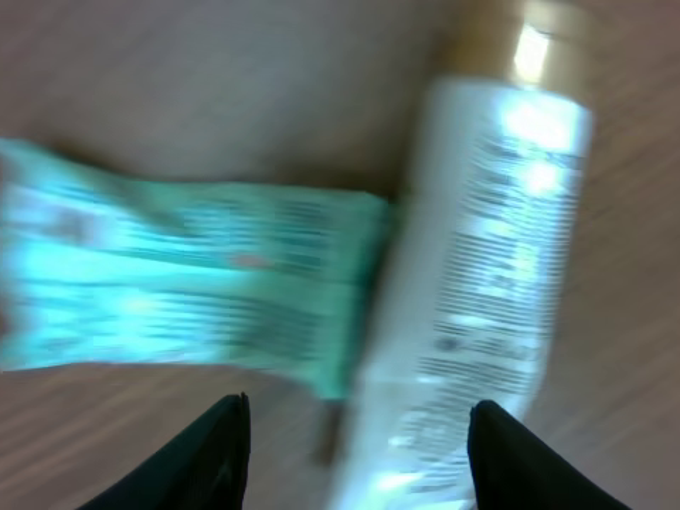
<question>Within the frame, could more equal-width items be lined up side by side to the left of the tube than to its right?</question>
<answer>yes</answer>
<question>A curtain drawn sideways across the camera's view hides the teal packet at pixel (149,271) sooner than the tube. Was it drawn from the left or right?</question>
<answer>left</answer>
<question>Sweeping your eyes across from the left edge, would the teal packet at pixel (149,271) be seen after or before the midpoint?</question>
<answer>before</answer>
